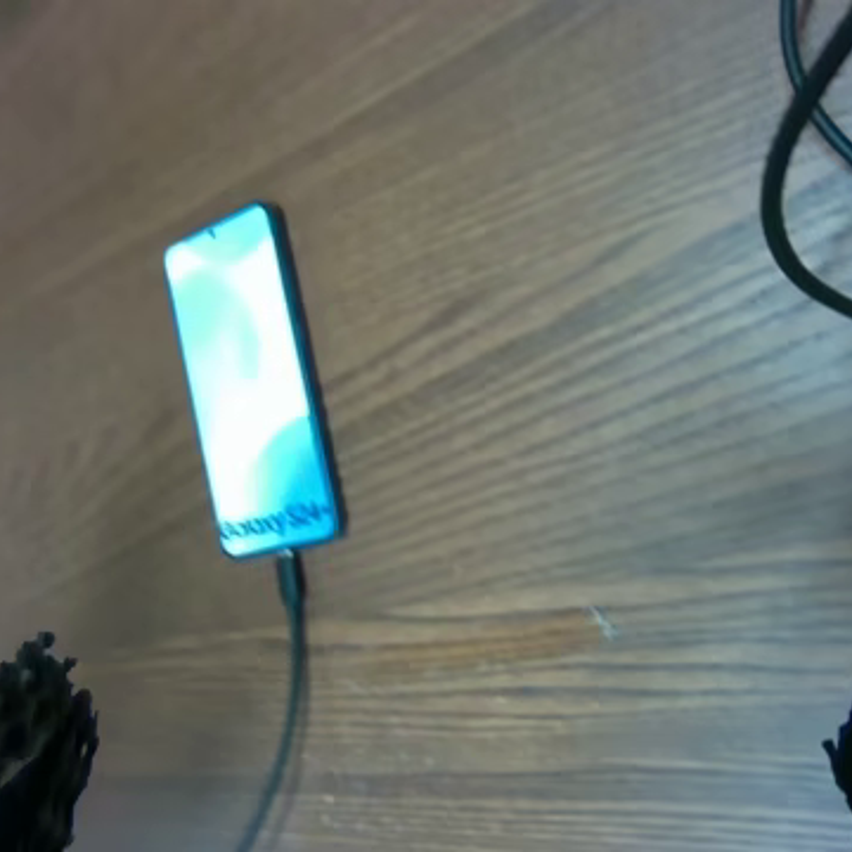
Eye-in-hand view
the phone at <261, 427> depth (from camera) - 35.8 centimetres.
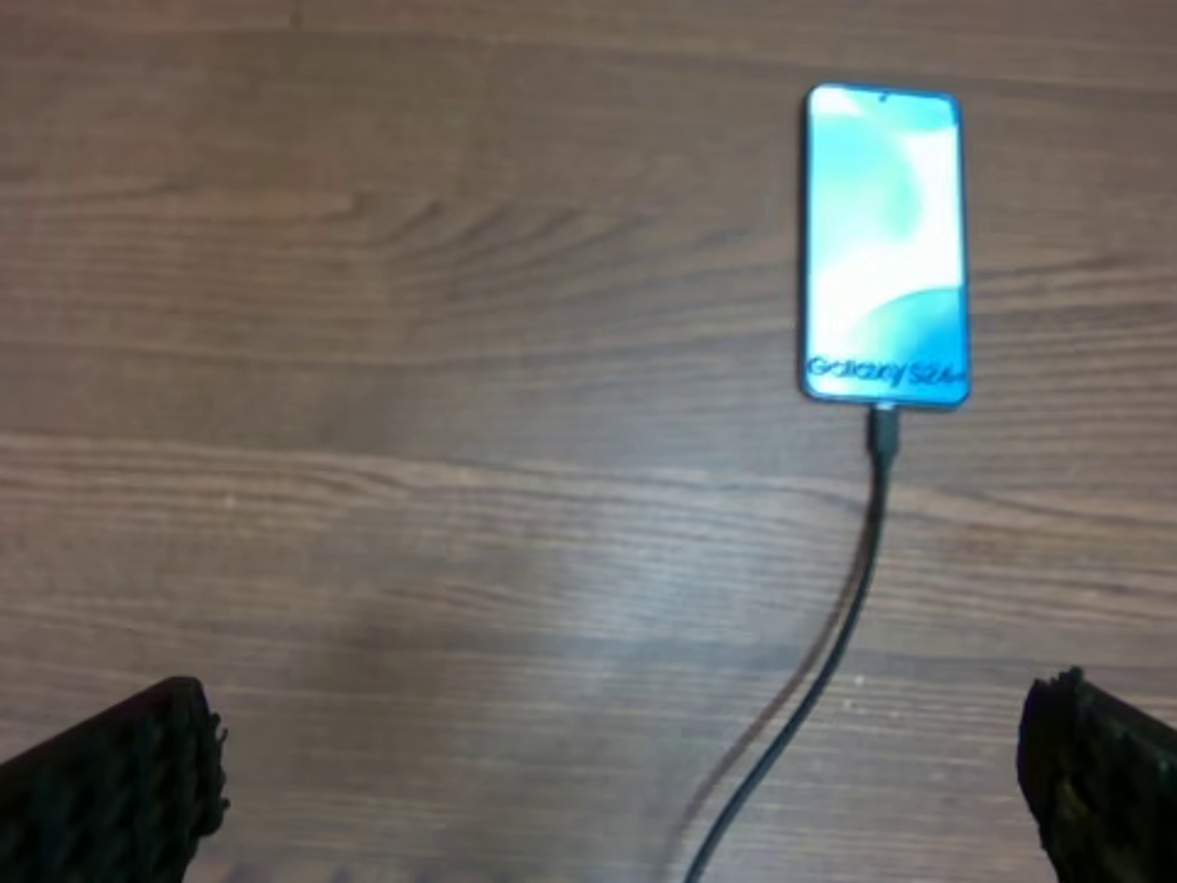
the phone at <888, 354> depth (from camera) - 35.6 centimetres.
